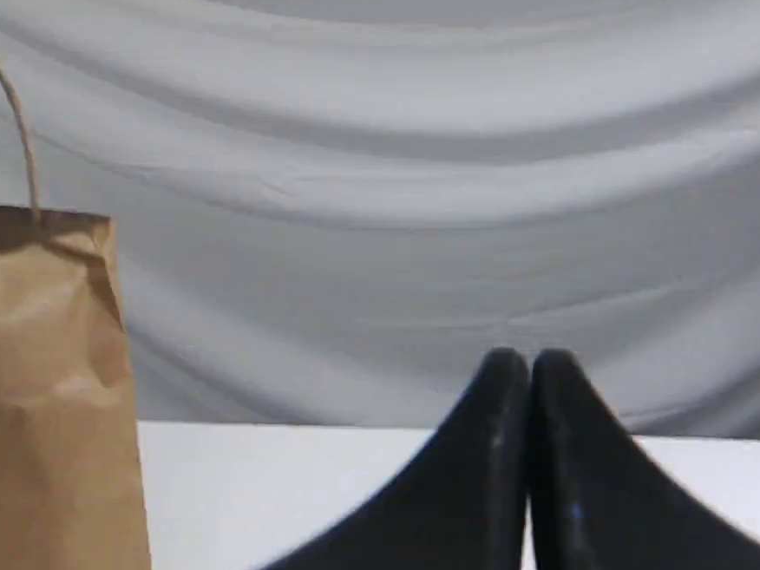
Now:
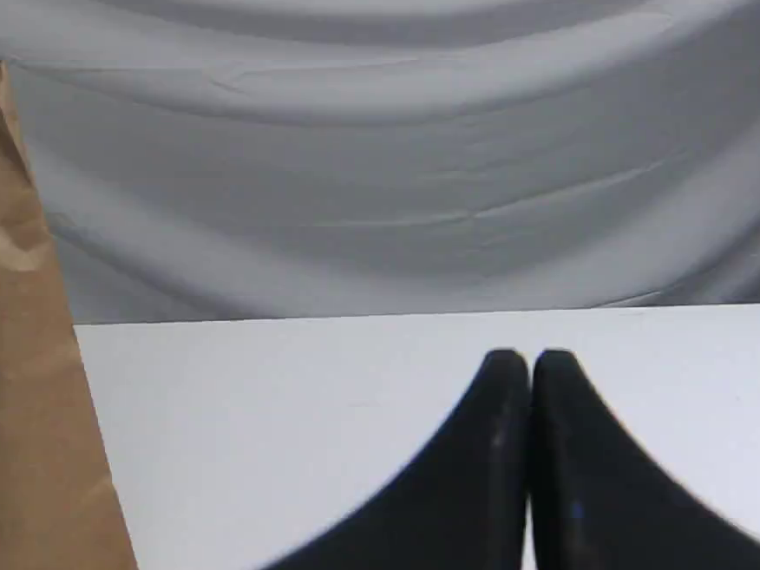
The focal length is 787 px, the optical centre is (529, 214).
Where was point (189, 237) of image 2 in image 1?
[228, 326]
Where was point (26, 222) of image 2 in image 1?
[111, 361]
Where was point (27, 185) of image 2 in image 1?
[116, 327]
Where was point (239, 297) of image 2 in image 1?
[270, 387]
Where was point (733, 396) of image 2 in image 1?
hidden
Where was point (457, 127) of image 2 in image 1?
[495, 236]
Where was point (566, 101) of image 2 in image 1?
[601, 217]
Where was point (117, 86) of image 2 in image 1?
[178, 180]
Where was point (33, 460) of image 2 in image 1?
out of view
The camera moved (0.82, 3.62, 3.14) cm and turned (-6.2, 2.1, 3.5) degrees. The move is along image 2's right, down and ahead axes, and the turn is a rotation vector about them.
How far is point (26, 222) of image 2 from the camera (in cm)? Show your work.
Same point in image 1: (111, 361)
Lens distortion: small
Without the rotation = (111, 361) rotated by (6.2, -2.1, -3.5) degrees = (88, 302)
Disparity in y = 302 - 222 = 80 px
Pixels from centre = 302 - 214 = 88 px
Depth = (focal length · move down - pixels from centre · move ahead) / disparity = (787 · 3.62 - 88 · 3.14) / 80 = (2848.94 - 276.32) / 80 = 2572.62 / 80 = 32.2 cm
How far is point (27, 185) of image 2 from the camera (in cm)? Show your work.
Same point in image 1: (116, 327)
Lens distortion: small
Without the rotation = (116, 327) rotated by (6.2, -2.1, -3.5) degrees = (89, 269)
Disparity in y = 269 - 185 = 84 px
Pixels from centre = 269 - 214 = 55 px
Depth = (focal length · move down - pixels from centre · move ahead) / disparity = (787 · 3.62 - 55 · 3.14) / 84 = (2848.94 - 172.7) / 84 = 2676.24 / 84 = 31.9 cm
